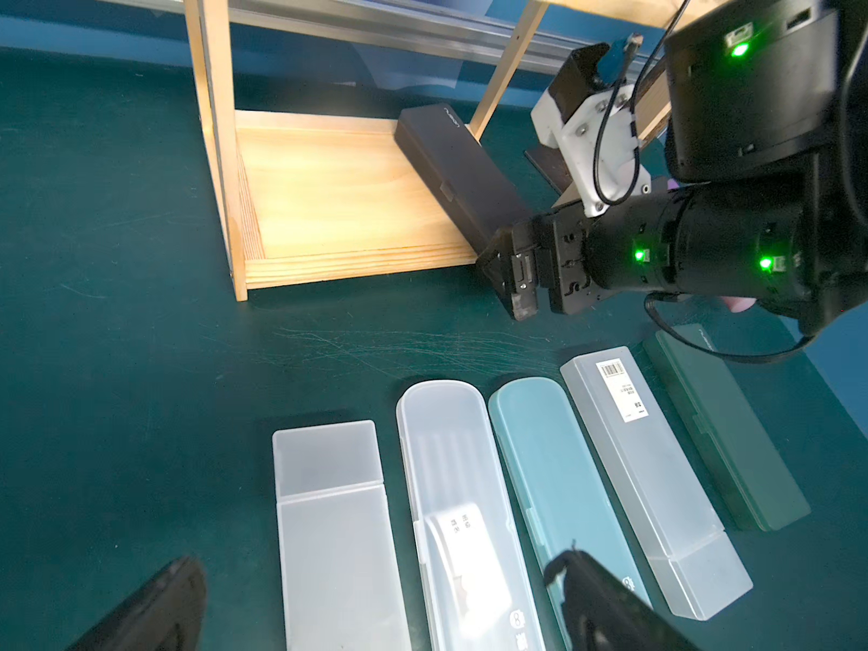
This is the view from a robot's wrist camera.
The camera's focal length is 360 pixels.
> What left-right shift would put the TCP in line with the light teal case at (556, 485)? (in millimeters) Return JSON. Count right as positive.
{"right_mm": 138}
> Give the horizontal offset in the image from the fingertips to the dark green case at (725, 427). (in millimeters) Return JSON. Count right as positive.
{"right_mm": 338}
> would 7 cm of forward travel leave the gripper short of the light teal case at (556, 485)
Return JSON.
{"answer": true}
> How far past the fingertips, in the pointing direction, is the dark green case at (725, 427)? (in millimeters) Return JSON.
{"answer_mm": 224}
